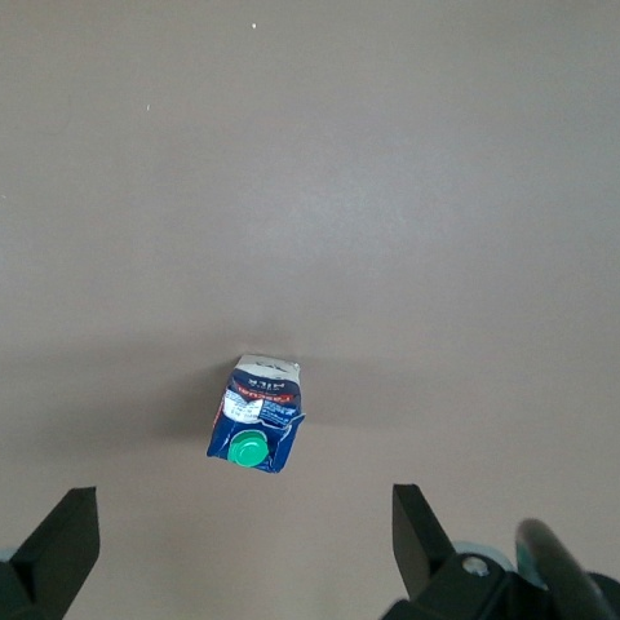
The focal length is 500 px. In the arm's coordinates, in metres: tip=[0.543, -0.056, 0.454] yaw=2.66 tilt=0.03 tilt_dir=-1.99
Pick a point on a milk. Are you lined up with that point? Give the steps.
Milk: at (257, 432)
Where the gripper would land: (266, 329)
Gap right in the image: about -0.006 m
Gap up in the image: about -0.065 m
Image right, in the arm's axes = (cos(yaw), sin(yaw)) = (cos(2.66), sin(2.66)) = (-0.886, 0.463)
Image up, in the arm's axes = (-sin(yaw), cos(yaw)) = (-0.463, -0.886)
Move = gap right * image right + gap up * image up = -0.006 * (-0.886, 0.463) + (-0.065) * (-0.463, -0.886) = (0.035, 0.055) m
Target = tip + move = (0.543, -0.056) + (0.035, 0.055) = (0.578, -0.001) m
Length of the move = sqrt(0.035^2 + 0.055^2) = 0.065 m
Lined up (within 0.02 m)? 0.065 >= 0.02, so no
